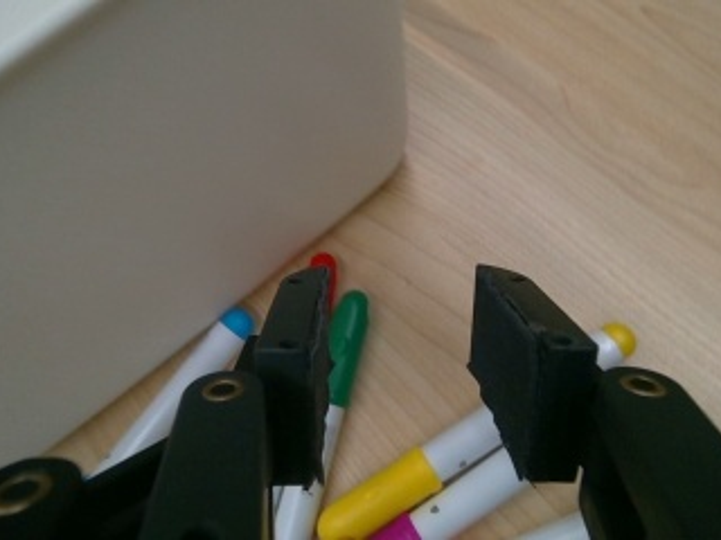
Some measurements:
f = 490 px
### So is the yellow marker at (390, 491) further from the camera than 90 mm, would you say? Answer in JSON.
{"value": true}

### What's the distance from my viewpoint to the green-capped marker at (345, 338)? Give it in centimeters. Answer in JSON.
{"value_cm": 19.6}

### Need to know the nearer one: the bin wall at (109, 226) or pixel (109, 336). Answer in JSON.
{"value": "bin wall at (109, 226)"}

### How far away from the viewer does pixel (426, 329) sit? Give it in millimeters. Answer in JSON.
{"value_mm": 205}

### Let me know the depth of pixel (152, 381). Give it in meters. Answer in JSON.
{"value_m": 0.217}

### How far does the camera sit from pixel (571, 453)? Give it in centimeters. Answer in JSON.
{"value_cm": 7.7}

